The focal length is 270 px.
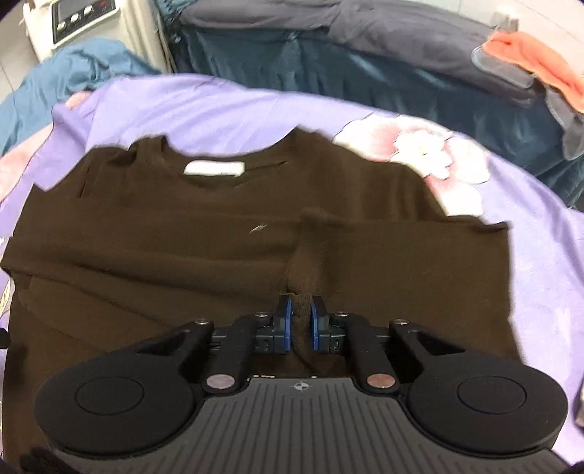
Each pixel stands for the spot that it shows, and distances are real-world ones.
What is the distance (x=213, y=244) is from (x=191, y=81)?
0.913ft

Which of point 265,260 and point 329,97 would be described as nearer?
point 265,260

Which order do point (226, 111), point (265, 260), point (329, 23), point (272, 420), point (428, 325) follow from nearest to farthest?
point (272, 420)
point (428, 325)
point (265, 260)
point (226, 111)
point (329, 23)

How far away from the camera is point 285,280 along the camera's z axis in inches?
6.60

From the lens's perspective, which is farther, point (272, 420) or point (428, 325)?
point (428, 325)

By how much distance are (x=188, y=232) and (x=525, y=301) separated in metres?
0.271

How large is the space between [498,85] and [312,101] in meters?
0.372

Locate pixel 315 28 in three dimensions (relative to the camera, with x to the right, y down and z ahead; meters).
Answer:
(0.035, -0.527, 0.529)

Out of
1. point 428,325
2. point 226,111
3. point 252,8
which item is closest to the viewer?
point 428,325

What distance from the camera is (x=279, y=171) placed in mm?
214

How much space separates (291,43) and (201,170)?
2.040 feet

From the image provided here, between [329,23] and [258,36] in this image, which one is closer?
[329,23]

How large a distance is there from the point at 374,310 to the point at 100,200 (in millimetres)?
246

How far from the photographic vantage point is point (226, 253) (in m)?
0.180

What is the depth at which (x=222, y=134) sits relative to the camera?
250 mm

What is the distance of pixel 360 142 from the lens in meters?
0.240

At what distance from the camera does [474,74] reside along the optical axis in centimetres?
35.8

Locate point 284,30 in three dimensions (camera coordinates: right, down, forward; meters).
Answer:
(-0.046, -0.572, 0.585)

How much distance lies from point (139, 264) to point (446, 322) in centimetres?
21.5

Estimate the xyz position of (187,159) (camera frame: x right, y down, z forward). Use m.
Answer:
(-0.105, -0.074, 0.229)

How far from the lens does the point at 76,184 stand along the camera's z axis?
199mm

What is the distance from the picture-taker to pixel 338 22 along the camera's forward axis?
50.0 cm

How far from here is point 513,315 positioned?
157mm
